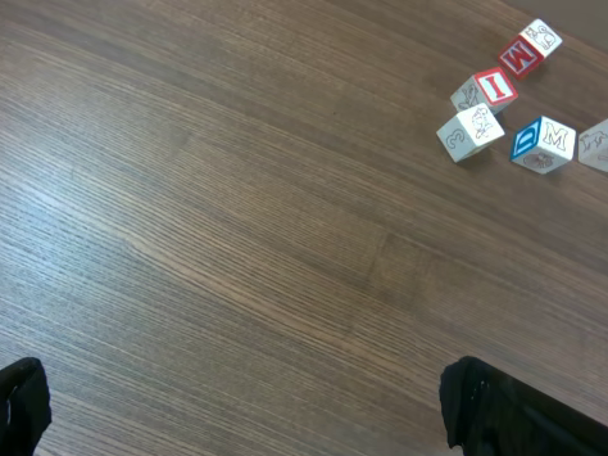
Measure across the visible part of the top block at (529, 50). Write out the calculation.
Actual size ≈ 2.9 cm
Edges: (517, 36), (540, 61)
Size in pixels = √((540 − 517)² + (61 − 36)²) = 34 px
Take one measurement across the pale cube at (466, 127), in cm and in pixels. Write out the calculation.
Actual size ≈ 3.2 cm
Edges: (457, 113), (480, 149)
Size in pixels = √((480 − 457)² + (149 − 113)²) = 43 px
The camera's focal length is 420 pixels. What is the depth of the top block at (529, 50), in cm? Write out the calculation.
Distance from the camera = focal length × actual size ÷ size in pixels = 420 × 2.9 ÷ 34 = 35.8 cm
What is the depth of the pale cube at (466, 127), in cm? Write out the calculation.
Distance from the camera = focal length × actual size ÷ size in pixels = 420 × 3.2 ÷ 43 = 31.3 cm
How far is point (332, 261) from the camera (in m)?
0.295
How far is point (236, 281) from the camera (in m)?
0.279
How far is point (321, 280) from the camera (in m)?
0.289
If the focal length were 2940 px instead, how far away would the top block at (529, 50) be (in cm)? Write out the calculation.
Distance from the camera = focal length × actual size ÷ size in pixels = 2940 × 2.9 ÷ 34 = 250.8 cm
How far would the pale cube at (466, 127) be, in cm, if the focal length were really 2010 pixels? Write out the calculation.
Distance from the camera = focal length × actual size ÷ size in pixels = 2010 × 3.2 ÷ 43 = 149.6 cm
